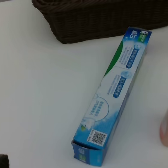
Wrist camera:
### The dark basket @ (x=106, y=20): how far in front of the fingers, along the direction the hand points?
38 cm

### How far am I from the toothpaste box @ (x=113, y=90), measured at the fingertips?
24 cm

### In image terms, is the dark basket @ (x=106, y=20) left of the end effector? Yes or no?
no

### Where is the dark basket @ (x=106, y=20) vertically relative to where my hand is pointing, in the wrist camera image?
up 3 cm

